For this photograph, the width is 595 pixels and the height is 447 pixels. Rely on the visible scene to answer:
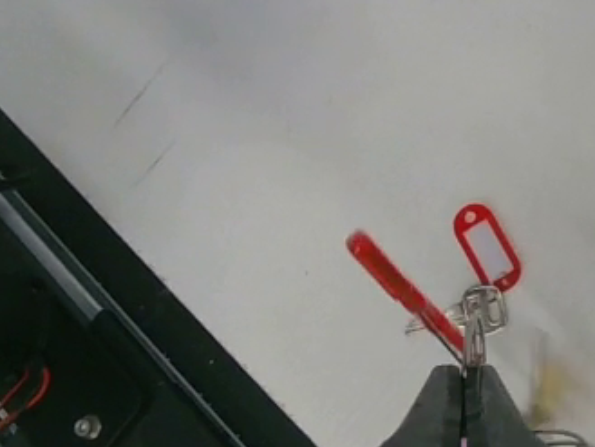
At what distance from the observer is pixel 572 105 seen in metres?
0.383

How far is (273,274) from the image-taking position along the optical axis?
1.438 feet

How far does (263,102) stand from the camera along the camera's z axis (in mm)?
468

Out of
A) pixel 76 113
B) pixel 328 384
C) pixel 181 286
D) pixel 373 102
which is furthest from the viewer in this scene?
pixel 76 113

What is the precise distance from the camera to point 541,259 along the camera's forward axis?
1.217 feet

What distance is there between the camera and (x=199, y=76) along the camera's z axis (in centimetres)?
49.3

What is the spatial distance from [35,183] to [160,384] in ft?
0.530

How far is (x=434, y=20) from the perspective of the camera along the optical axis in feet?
1.412

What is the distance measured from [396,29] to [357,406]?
207mm

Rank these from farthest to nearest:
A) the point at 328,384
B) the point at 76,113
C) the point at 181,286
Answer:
the point at 76,113
the point at 181,286
the point at 328,384

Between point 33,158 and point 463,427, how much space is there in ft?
1.562

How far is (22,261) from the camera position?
0.515 meters

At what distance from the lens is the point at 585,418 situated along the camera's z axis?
1.126 ft

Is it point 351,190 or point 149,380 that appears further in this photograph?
point 149,380

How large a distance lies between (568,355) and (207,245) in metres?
0.214

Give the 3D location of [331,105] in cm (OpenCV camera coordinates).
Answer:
(2.1, -6.5, 44.7)

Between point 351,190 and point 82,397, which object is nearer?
point 351,190

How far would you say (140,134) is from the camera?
1.649ft

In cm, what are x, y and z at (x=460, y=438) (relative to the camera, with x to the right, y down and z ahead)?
(2.2, 2.9, 10.2)

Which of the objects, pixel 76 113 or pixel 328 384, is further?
pixel 76 113

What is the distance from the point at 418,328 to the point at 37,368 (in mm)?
227

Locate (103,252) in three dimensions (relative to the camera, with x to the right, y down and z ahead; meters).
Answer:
(-0.110, 0.018, 0.498)

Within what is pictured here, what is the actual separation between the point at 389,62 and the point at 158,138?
0.149 meters
